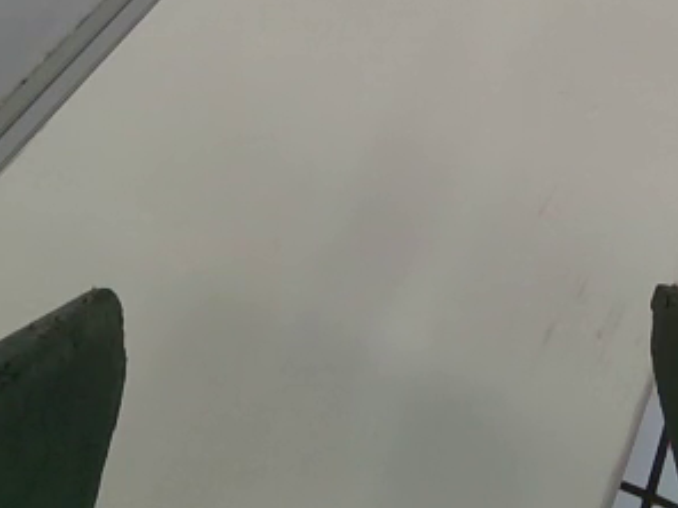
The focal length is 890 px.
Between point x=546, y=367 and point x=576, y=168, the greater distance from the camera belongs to point x=576, y=168.
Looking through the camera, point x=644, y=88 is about 32.9 cm away.
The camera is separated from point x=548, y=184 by 30.7 cm.
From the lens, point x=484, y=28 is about 35.2 cm away.
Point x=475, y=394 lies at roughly 26.6 cm from the camera.
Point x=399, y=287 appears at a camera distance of 28.8 cm.
